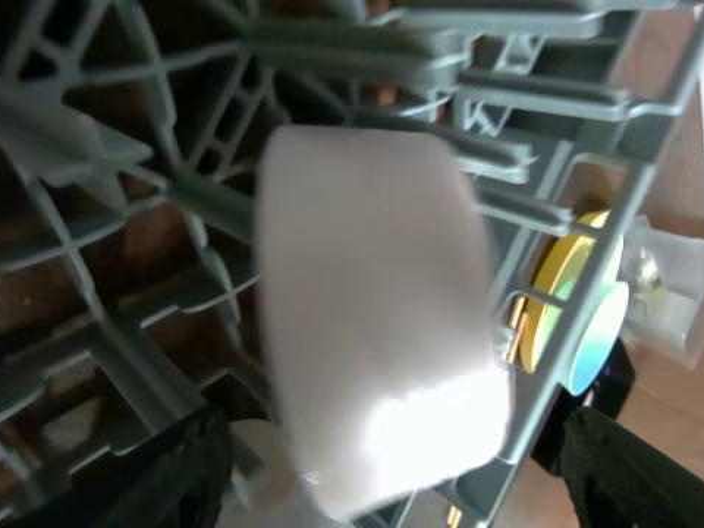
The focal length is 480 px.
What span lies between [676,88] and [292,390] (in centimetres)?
23.5

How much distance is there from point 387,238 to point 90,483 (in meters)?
0.067

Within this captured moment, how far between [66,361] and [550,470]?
0.551 meters

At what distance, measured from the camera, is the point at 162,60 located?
137 mm

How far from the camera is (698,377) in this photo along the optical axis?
0.924 m

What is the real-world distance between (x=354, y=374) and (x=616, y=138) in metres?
0.205

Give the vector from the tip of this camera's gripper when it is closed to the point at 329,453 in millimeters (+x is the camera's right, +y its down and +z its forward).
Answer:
(-12, 8, 10)

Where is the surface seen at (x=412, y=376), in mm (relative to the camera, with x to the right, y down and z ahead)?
(13, 24, 101)

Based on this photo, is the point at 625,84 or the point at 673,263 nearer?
the point at 625,84

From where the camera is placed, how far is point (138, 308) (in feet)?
0.540

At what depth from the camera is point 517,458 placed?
22.2 cm

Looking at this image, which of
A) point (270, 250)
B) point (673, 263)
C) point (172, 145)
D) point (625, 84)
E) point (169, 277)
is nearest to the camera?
point (270, 250)

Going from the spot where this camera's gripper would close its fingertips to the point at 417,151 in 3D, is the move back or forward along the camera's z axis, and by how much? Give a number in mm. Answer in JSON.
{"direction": "forward", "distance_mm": 23}

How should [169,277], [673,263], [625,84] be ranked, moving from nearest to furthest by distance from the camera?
[169,277] → [625,84] → [673,263]

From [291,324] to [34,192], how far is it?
0.281 ft

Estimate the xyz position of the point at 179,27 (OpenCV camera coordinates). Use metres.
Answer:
(-0.050, -0.069, 0.143)

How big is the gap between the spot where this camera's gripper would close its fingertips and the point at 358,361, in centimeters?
1.5

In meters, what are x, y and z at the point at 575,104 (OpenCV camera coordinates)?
(0.094, -0.067, 0.191)

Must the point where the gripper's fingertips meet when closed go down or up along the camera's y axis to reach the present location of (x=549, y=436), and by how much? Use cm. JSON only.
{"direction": "down", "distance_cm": 16.8}

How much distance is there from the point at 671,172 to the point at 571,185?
340 mm

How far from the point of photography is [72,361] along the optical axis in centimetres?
15.0

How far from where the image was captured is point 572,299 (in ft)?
0.727

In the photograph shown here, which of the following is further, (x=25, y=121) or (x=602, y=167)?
(x=602, y=167)

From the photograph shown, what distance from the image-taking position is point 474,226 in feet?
0.360

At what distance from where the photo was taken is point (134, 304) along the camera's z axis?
6.56 inches

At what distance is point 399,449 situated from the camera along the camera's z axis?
0.107 metres

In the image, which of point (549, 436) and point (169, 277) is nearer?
point (169, 277)
